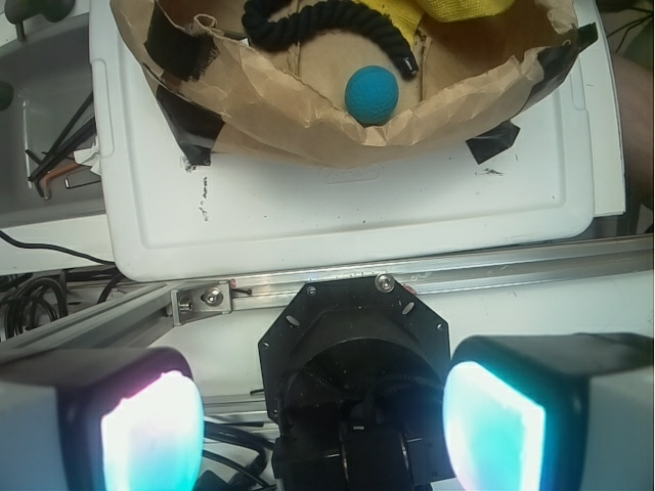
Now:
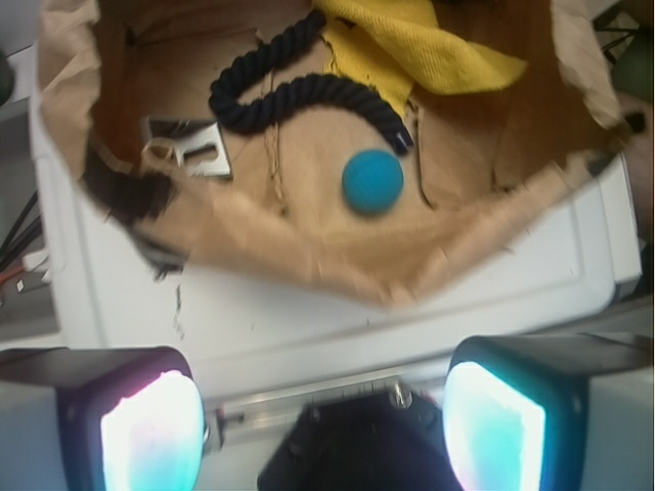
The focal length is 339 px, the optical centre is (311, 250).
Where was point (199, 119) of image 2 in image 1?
[233, 32]
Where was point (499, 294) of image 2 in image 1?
[483, 208]
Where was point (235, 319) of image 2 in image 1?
[251, 208]
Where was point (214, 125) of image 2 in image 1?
[245, 39]
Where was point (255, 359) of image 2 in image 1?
[265, 243]
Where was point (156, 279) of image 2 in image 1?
[187, 169]
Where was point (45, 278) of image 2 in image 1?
[93, 169]
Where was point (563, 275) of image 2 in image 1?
[544, 199]
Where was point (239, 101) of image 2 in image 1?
[268, 20]
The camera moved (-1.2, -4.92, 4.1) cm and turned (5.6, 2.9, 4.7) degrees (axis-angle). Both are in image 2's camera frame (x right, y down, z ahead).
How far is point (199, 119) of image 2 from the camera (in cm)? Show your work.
Same point in image 1: (233, 32)
Lens distortion: too large to triangulate
Depth ≈ 24.7 cm
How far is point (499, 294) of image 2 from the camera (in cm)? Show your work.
Same point in image 1: (483, 208)
Lens distortion: small
With the camera's turn undone = (483, 208) rotated by (-5.6, -2.9, -4.7) degrees = (458, 229)
Parallax in y = 229 − 294 = -65 px
Pixels from centre = 229 − 250 = -21 px
Depth = (focal length × move down − pixels from centre × move ahead) ÷ parallax = (339 × (-4.92) − (-21) × 4.1) ÷ (-65) = (-1667.88 − (-86.1)) ÷ (-65) = -1581.78 ÷ (-65) = 24.3 cm
